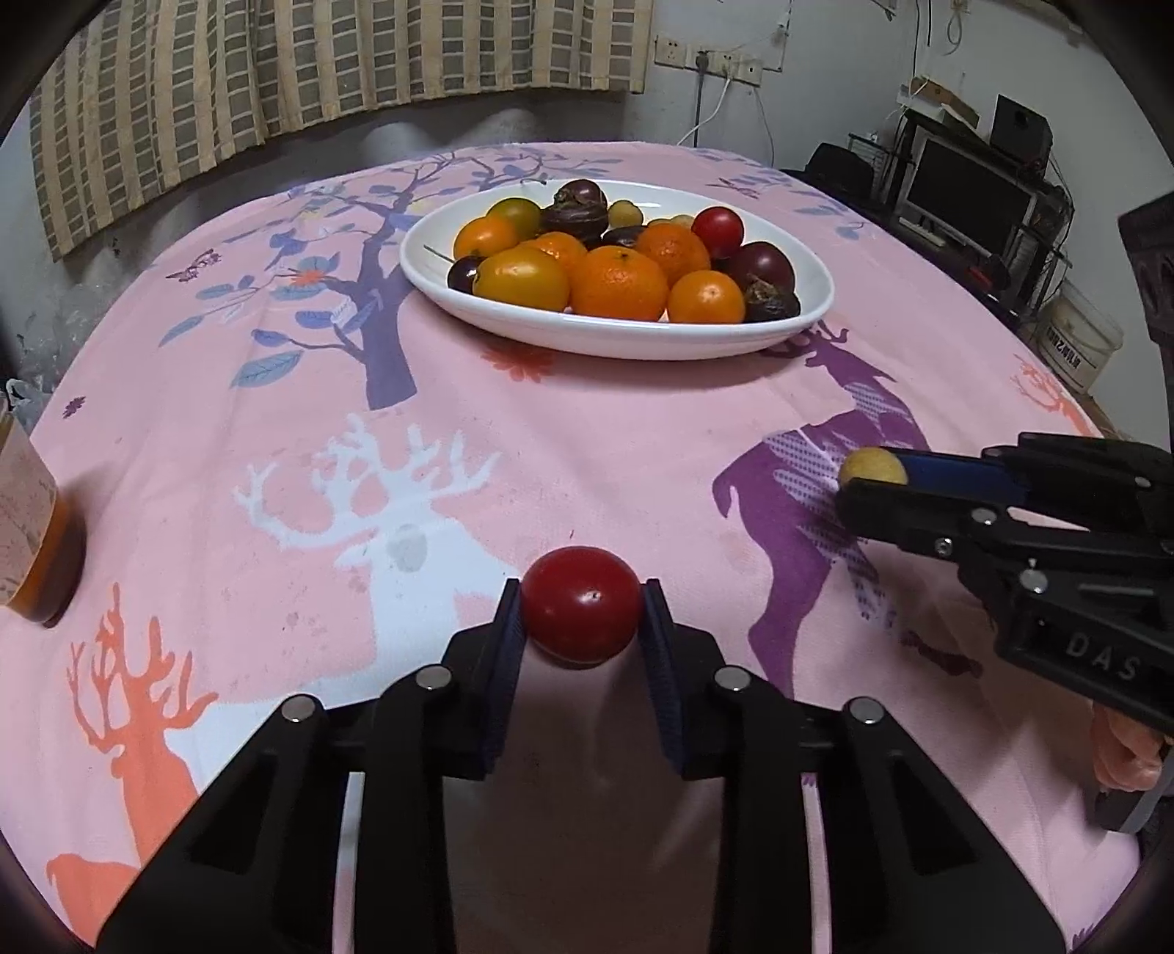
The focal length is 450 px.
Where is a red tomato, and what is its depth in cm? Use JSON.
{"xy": [580, 594], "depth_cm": 10.4}
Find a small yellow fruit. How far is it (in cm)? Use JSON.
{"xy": [866, 461], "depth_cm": 11.9}
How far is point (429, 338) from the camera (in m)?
0.195
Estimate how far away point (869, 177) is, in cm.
82.1
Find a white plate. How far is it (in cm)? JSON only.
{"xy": [564, 332], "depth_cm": 16.0}
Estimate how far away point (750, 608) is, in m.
0.128
